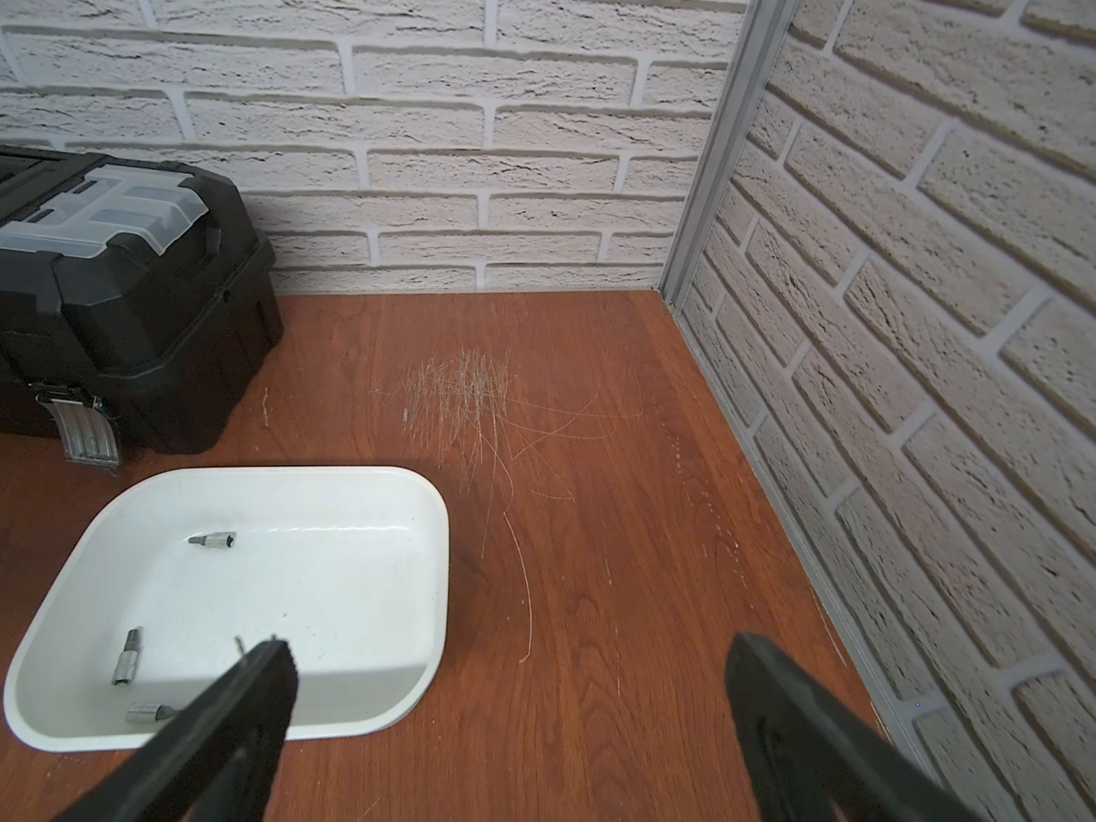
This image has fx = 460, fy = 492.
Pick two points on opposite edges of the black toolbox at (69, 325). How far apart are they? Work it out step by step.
Real span: about 23.2 cm
Edges: (57, 435), (89, 153)
Apparent span = sqrt((89 - 57)^2 + (435 - 153)^2) = 284 px
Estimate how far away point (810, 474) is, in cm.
45.7
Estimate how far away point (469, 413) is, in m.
0.489
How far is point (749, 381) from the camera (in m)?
0.543
